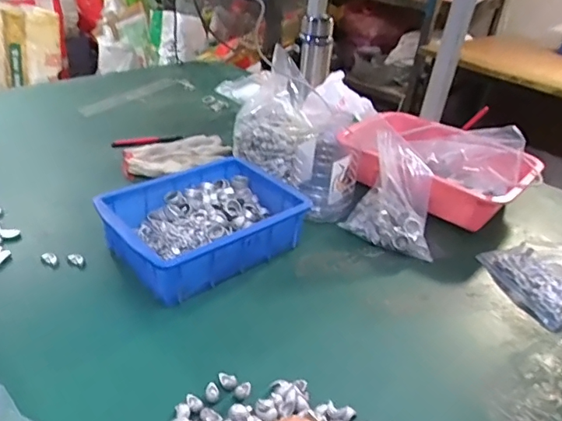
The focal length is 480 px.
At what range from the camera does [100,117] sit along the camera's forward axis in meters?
0.971

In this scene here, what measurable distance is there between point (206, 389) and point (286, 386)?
0.076 metres

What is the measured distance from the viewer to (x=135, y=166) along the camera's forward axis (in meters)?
0.783

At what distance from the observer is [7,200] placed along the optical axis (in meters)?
0.697

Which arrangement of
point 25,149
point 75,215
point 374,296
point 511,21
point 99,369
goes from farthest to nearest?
point 511,21 → point 25,149 → point 75,215 → point 374,296 → point 99,369

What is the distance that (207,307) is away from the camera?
1.843ft

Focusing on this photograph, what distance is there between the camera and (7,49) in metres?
2.021

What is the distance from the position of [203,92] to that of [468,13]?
0.611 m

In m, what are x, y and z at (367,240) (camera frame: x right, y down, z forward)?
(0.125, 0.043, 0.697)

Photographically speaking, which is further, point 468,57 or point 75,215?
point 468,57

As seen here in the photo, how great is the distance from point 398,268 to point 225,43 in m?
1.684

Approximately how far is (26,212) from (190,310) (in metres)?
0.310

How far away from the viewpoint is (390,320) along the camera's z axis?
577mm

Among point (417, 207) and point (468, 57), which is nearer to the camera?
point (417, 207)

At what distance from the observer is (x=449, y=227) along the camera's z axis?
74.5 centimetres

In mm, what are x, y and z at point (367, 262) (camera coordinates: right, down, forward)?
(120, 72, 663)

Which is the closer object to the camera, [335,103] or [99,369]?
[99,369]

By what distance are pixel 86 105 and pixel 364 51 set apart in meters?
1.355

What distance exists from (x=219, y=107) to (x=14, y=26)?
1463 mm

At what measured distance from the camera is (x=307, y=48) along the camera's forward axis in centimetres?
92.9

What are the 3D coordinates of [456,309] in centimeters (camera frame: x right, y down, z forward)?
(21.9, 12.4, 60.5)

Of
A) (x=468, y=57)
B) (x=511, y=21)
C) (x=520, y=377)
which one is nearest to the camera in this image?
(x=520, y=377)

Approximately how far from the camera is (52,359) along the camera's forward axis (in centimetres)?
47.3
